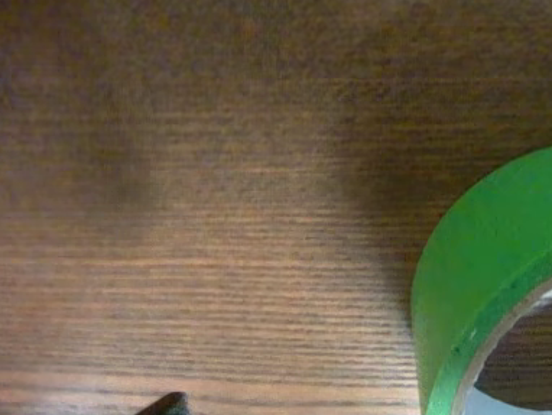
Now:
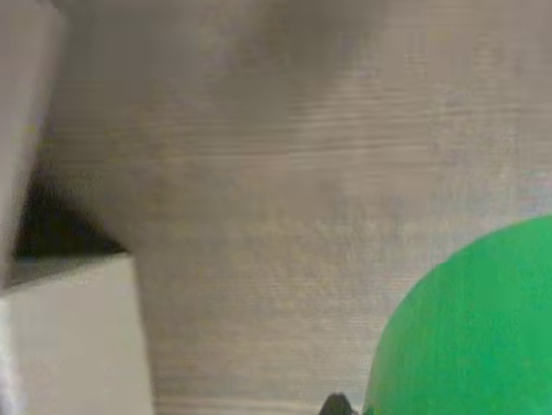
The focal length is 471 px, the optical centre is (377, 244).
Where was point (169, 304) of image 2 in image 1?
out of view
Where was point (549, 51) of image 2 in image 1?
out of view
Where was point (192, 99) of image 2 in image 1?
out of view
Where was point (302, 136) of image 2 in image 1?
out of view
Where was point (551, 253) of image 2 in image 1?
moved
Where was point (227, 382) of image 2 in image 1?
[44, 341]
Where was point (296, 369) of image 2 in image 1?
[188, 315]
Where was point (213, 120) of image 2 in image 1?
out of view
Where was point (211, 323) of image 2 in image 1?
out of view
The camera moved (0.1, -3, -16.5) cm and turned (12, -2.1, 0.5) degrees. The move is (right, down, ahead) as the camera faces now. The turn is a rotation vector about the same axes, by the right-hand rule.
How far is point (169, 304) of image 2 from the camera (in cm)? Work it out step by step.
Match in image 1: out of view, so can't triangulate
Estimated depth ≈ 29.3 cm
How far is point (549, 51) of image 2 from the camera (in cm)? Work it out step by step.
Match in image 1: out of view, so can't triangulate
Estimated depth ≈ 26.0 cm
